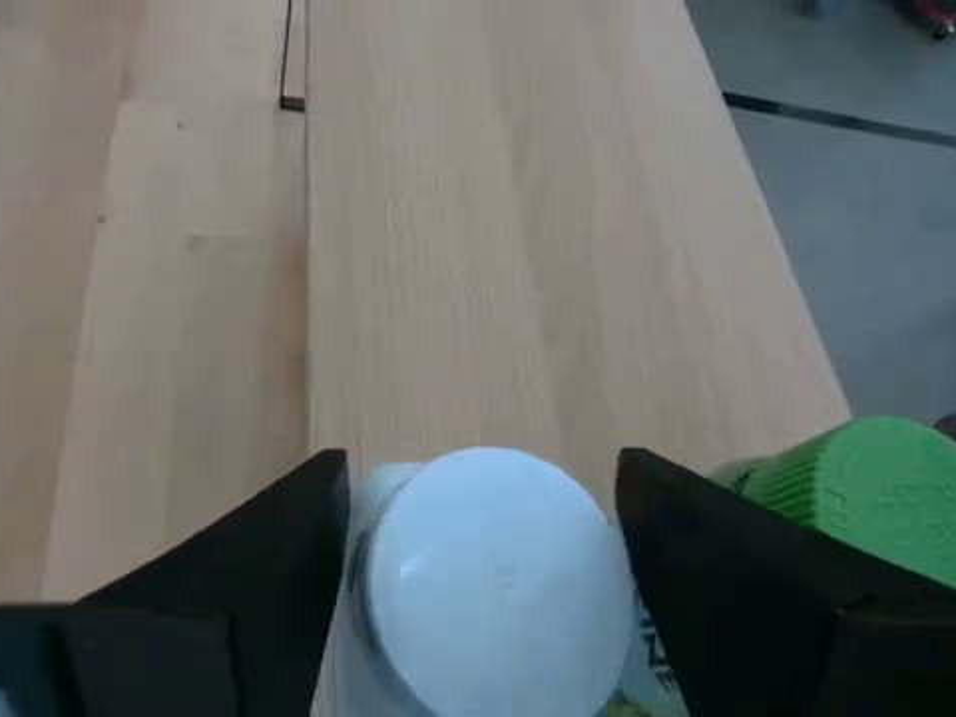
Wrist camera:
At what distance from the camera does the white cap seen at column 488, row 568 appear?
(a) 88 mm (b) 49 mm

(a)

